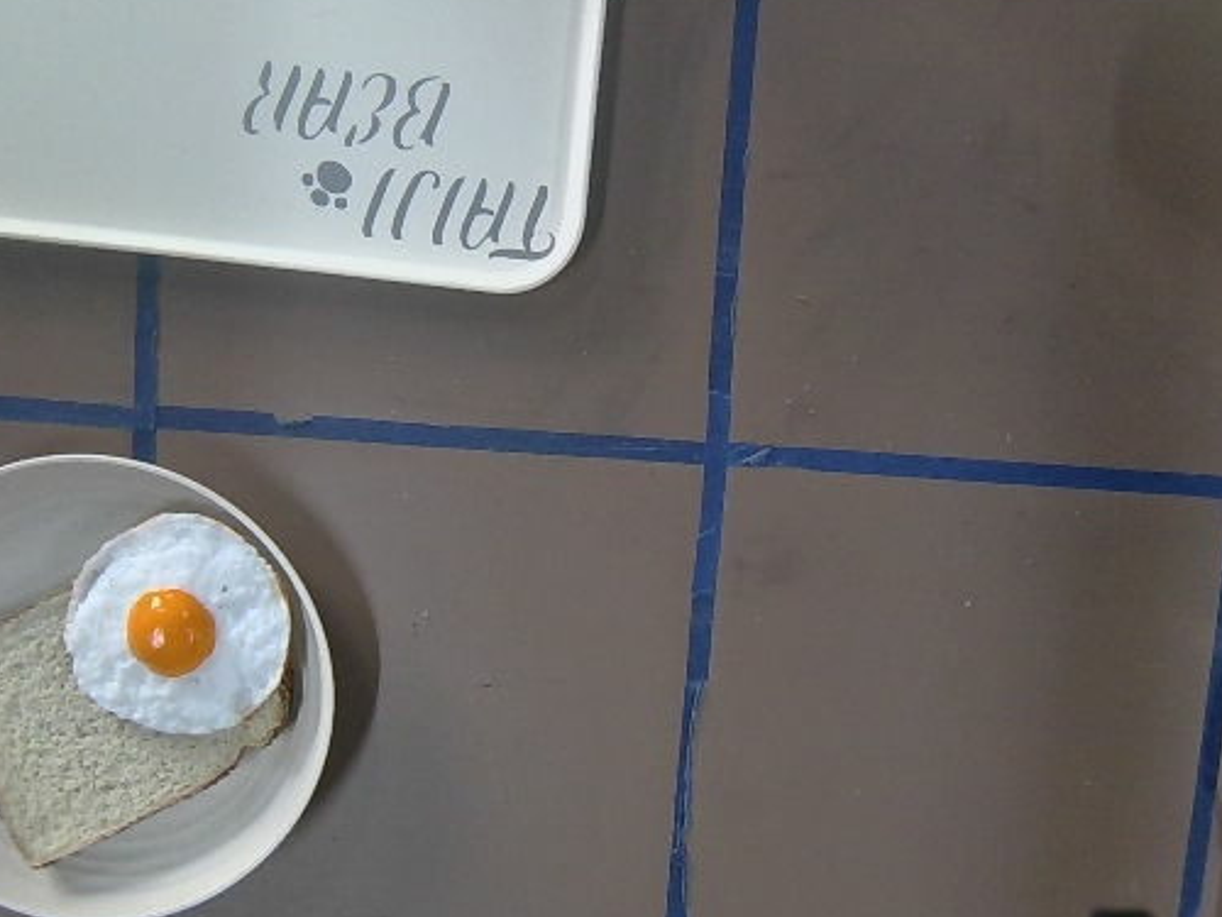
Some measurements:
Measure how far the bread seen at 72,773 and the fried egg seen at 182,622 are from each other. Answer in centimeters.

8.3 centimeters

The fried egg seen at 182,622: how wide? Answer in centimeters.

8.8 centimeters

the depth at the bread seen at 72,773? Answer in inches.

18.3 inches

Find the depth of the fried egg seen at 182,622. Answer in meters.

0.450 meters

